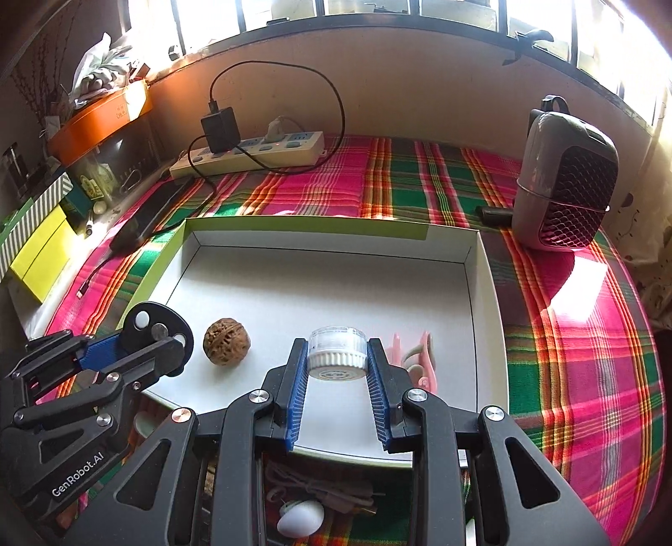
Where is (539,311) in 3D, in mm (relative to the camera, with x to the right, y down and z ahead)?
(159, 23, 152)

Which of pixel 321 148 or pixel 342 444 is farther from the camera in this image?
pixel 321 148

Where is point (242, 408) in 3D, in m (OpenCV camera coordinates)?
(-0.029, 0.040, 0.071)

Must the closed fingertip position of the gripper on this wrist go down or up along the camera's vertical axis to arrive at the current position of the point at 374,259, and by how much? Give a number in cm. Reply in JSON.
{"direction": "up", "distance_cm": 5.3}

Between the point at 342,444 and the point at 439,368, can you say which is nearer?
the point at 342,444

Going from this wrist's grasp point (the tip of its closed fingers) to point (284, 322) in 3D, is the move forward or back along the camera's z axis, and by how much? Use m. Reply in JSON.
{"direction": "forward", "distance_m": 0.038}

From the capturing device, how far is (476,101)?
0.278 meters

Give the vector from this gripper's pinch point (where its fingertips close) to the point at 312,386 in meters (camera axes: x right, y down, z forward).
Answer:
(-0.014, 0.024, 0.011)

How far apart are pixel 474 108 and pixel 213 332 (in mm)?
442

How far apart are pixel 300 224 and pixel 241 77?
1.197 feet

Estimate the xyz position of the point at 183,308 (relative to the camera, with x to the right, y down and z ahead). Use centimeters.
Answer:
(-12.1, 2.1, 18.1)

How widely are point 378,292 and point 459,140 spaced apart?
34.0 centimetres

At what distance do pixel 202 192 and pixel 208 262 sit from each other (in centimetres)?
16.2

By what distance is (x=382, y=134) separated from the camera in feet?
1.218

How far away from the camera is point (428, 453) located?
0.052 m

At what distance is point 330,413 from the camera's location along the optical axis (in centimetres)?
13.0

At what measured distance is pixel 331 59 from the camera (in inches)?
11.21

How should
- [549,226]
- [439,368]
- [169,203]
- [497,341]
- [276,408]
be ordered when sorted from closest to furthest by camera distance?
[276,408]
[497,341]
[439,368]
[549,226]
[169,203]

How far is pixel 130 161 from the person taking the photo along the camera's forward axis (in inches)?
14.07

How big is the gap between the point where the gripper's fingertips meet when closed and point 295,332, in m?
0.042

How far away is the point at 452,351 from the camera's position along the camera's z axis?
5.66 inches

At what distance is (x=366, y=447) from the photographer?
11.6 cm

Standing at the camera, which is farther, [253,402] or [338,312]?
[338,312]

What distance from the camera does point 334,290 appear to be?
0.180 meters

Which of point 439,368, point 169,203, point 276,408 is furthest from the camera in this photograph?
point 169,203

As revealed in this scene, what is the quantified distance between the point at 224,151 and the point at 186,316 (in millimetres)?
279

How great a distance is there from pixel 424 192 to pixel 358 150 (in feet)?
0.445
